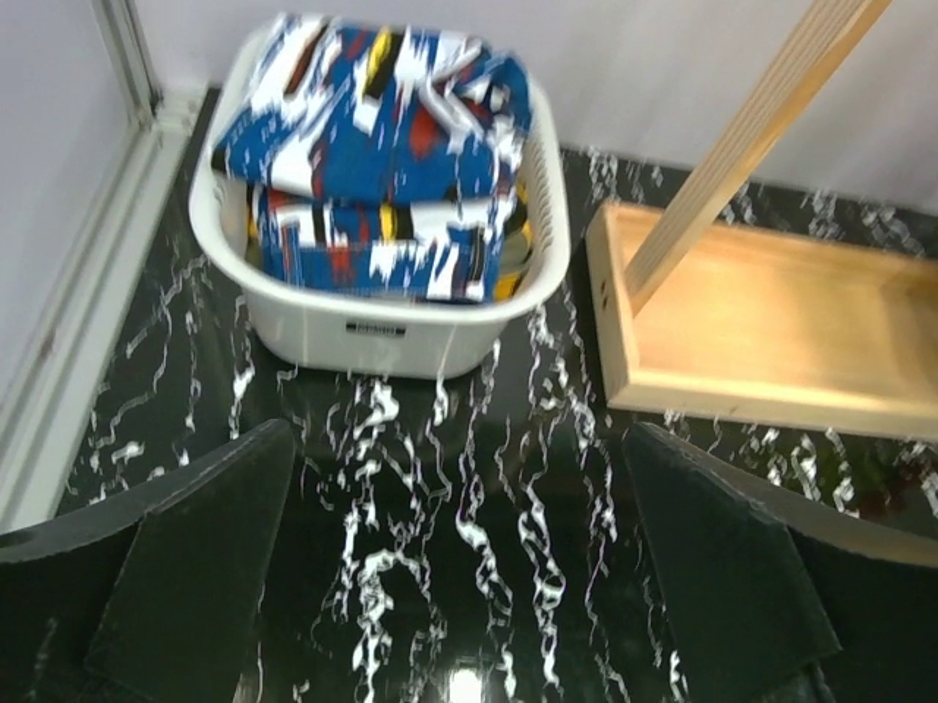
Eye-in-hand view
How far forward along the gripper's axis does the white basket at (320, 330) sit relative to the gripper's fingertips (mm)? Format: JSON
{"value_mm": 223}

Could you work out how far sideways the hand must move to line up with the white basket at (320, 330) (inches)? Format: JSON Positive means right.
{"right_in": -4.6}

